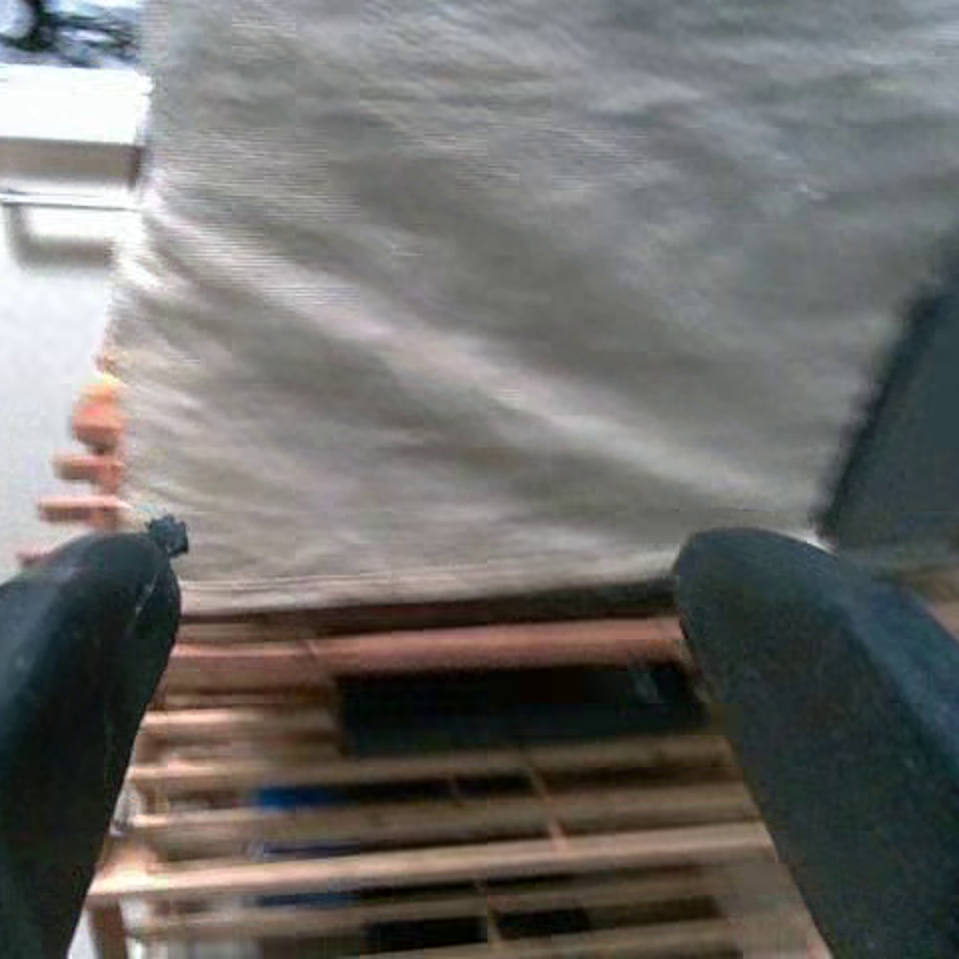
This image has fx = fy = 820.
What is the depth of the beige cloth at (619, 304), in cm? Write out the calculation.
Actual size ≈ 29.4 cm
Endpoints: (116, 304), (904, 304)
Size in the image = 904 - 116 = 788 px
Distance from the camera = focal length × actual size / size in the image = 820 × 29.4 / 788 = 30.6 cm
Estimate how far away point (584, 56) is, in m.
0.252
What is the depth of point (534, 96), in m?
0.256
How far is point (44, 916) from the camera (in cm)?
6.9
